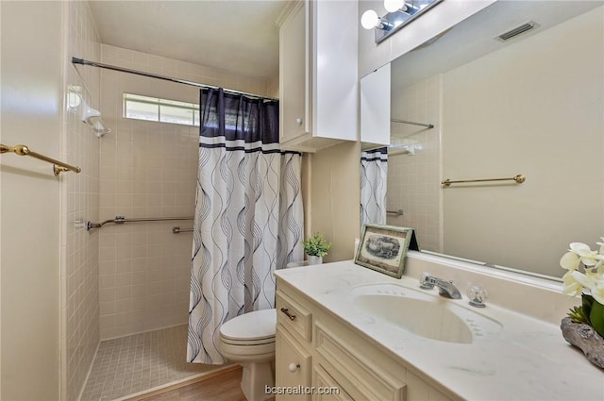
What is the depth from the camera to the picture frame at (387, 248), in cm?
130.0
